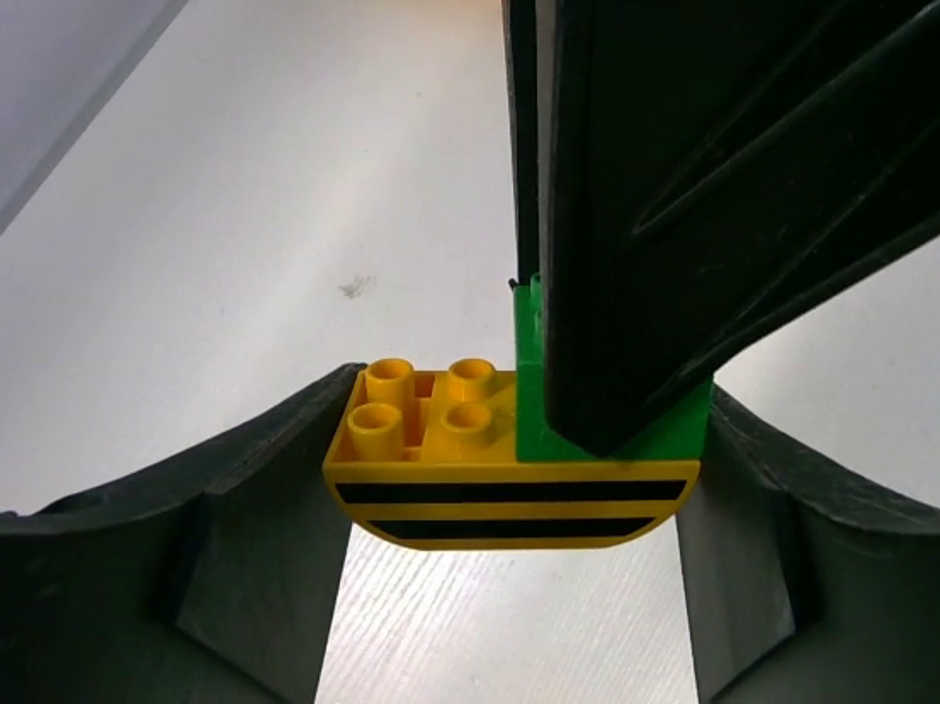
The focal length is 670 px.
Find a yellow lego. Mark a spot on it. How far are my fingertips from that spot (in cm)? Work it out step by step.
Where the fingertips would meet: pixel (512, 382), depth ≈ 14.9 cm
Yellow lego: pixel (425, 470), depth ≈ 10.7 cm
Ahead = object depth − fingertip depth = 10.7 − 14.9 = -4.2 cm
Right of the fingertips ≈ -1.2 cm
Down from the fingertips ≈ 1.0 cm
Straight-line distance = √(ahead² + right² + down²) = √((-4.2)² + (-1.2)² + 1.0²) = 4.5 cm
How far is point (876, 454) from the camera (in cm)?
34.4
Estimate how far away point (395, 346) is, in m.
0.401
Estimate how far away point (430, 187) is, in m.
0.428
